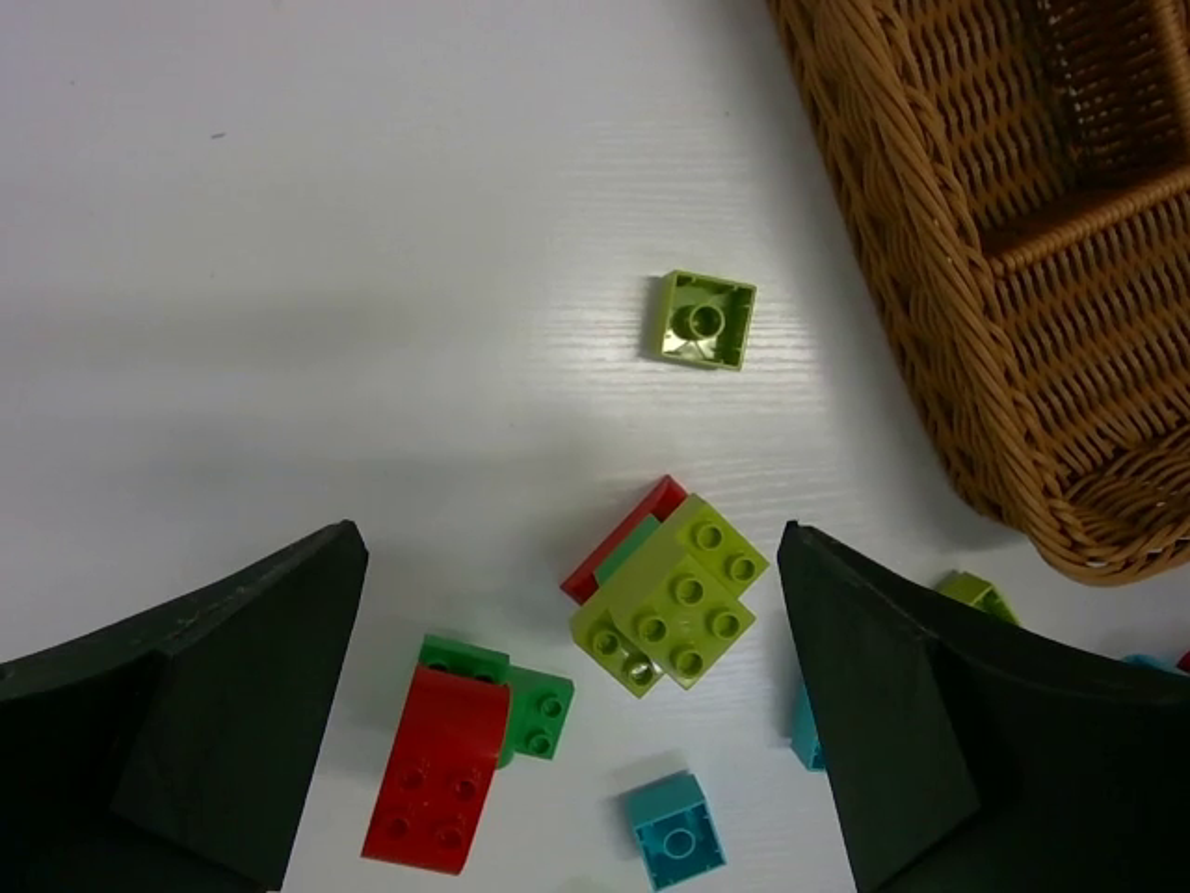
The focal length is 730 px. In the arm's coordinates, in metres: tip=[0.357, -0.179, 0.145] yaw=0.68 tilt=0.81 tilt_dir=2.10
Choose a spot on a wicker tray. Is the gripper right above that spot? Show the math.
Wicker tray: pixel (1006, 138)
Going straight down, the gripper lands at: (529, 469)
Offset right in the picture ≈ 0.190 m
Offset up in the picture ≈ 0.129 m
Picture right, in the arm's axes = (cos(yaw), sin(yaw)) = (cos(0.68), sin(0.68)) = (0.778, 0.629)
Picture up, in the arm's axes = (-sin(yaw), cos(yaw)) = (-0.629, 0.778)
Move = offset right · picture right + offset up · picture up = 0.190 · (0.778, 0.629) + 0.129 · (-0.629, 0.778) = (0.067, 0.220) m
Target = tip + move = (0.357, -0.179) + (0.067, 0.220) = (0.424, 0.041) m
Distance to move = √(0.067² + 0.220²) = 0.230 m
Lined up (within 0.02 m)? 0.230 ≥ 0.02, so no
